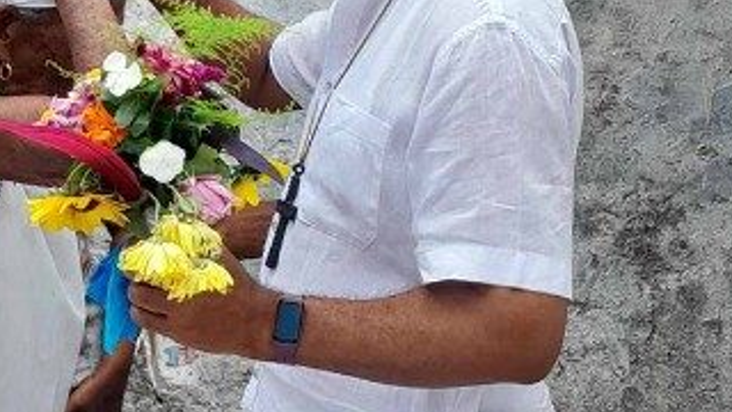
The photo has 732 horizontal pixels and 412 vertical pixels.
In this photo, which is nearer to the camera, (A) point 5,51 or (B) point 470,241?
(B) point 470,241

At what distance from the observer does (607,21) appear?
14.6 feet

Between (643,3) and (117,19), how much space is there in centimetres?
140

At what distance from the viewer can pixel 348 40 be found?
3144mm

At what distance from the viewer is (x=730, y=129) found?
4.49 m

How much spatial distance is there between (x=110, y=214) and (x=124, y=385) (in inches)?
52.4

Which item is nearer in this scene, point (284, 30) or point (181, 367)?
point (284, 30)

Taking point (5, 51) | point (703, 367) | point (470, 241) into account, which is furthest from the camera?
point (703, 367)

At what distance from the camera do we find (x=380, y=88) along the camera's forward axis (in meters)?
2.95

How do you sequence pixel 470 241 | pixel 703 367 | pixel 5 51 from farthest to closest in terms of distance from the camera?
1. pixel 703 367
2. pixel 5 51
3. pixel 470 241

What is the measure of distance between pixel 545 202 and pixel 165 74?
618 mm

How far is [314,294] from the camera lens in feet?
10.0

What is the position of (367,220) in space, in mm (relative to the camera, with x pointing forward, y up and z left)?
(2980, -22, -2)

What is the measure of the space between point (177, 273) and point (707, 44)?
6.55 ft

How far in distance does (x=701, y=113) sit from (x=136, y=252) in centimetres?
199

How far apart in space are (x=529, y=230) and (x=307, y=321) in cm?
33

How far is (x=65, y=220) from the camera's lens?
2.96m

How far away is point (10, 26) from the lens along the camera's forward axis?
346 centimetres

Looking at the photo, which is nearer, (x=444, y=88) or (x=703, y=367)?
(x=444, y=88)

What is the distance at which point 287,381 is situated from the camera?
315cm

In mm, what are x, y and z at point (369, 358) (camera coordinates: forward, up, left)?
(2793, -210, -5)

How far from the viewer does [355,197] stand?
117 inches

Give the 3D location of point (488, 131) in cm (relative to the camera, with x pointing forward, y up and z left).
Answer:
(277, 10, -17)
